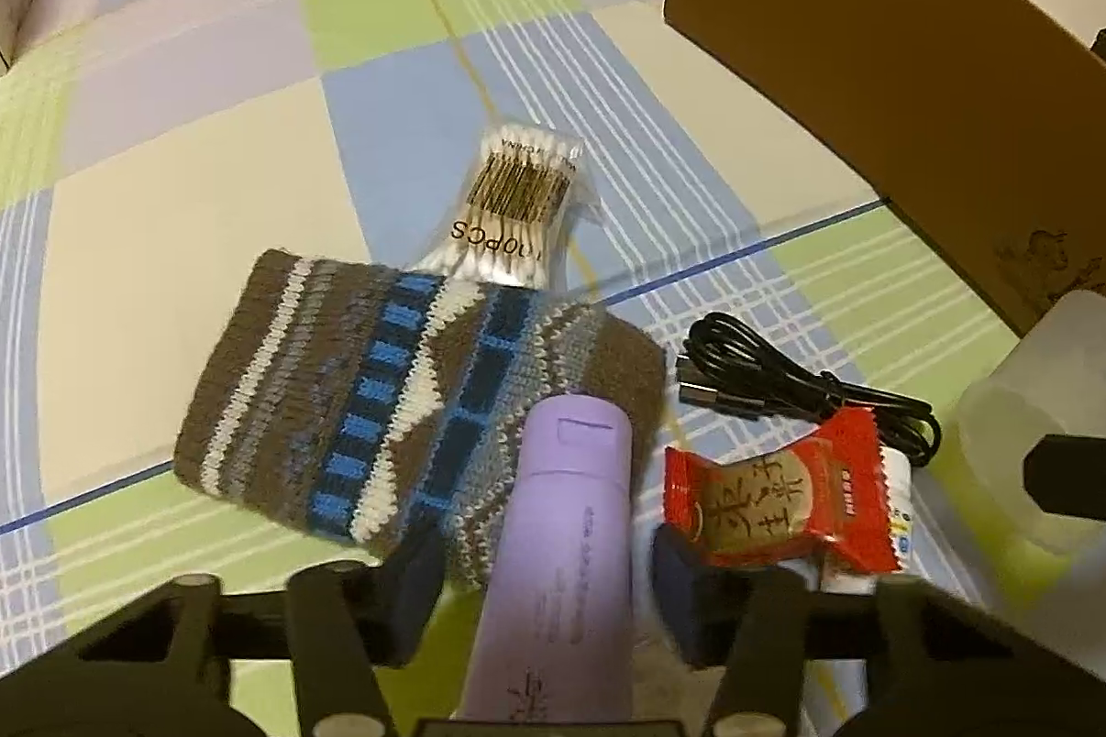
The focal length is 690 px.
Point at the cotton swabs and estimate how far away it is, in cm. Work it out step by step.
Position in the image: (512, 212)
Opposite edges: (467, 188), (567, 236)
Apparent span = √((567 − 467)² + (236 − 188)²) = 111 px
Actual span ≈ 3.9 cm
Depth = focal length × actual span ÷ apparent span = 690 × 3.9 ÷ 111 = 24.2 cm
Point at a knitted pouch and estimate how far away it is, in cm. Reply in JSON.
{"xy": [403, 403], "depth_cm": 19.4}
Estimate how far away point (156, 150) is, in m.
0.272
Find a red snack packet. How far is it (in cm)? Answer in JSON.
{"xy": [779, 512], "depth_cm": 17.2}
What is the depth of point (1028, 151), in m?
0.198
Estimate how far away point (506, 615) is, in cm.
14.6
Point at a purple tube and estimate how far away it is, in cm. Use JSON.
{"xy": [560, 568], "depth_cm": 14.8}
